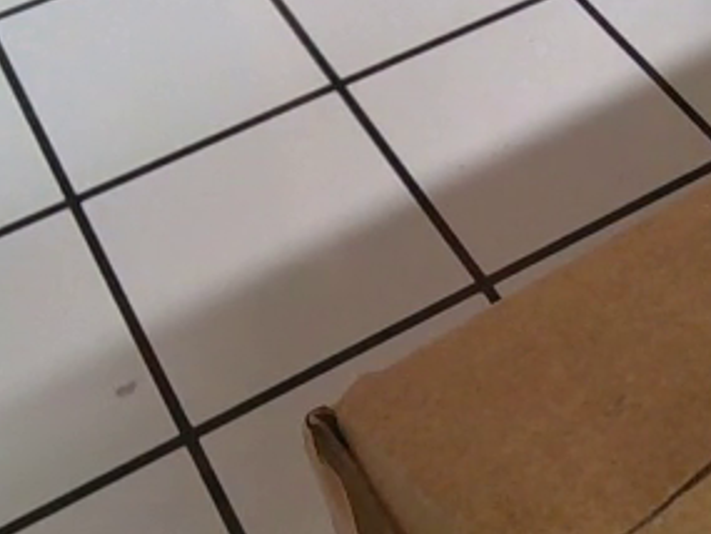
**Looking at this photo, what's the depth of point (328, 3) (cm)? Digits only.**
38.6

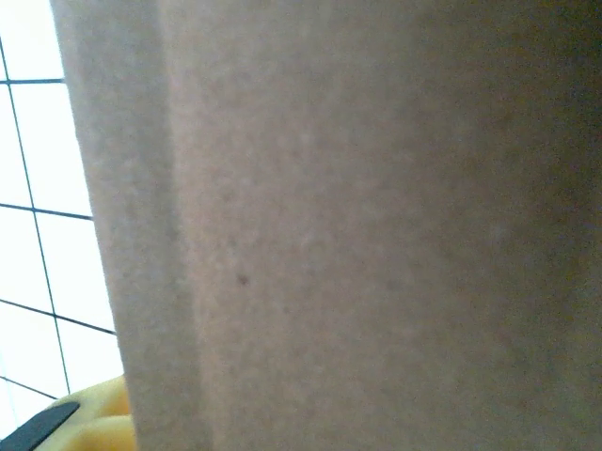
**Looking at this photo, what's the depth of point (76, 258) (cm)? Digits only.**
30.3

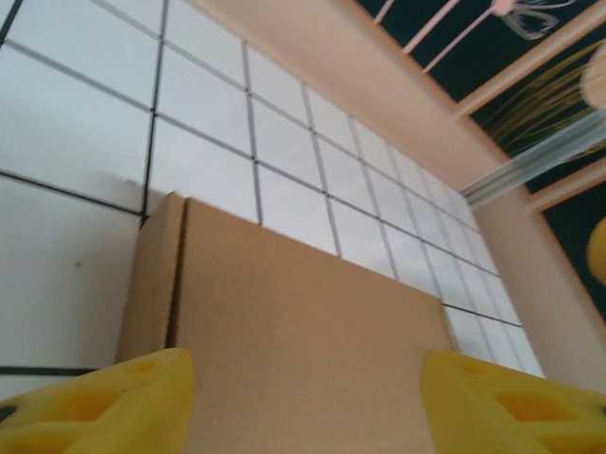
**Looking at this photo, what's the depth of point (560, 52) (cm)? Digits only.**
60.3

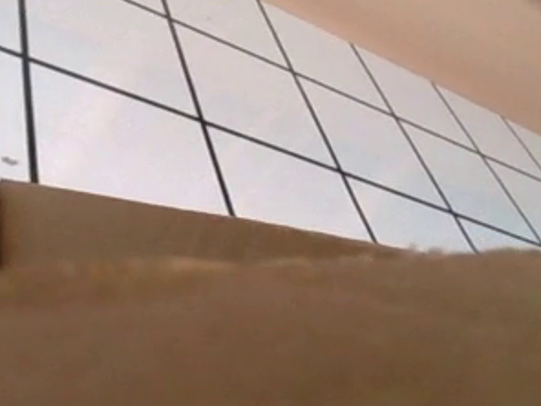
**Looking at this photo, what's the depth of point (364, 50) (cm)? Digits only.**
63.9

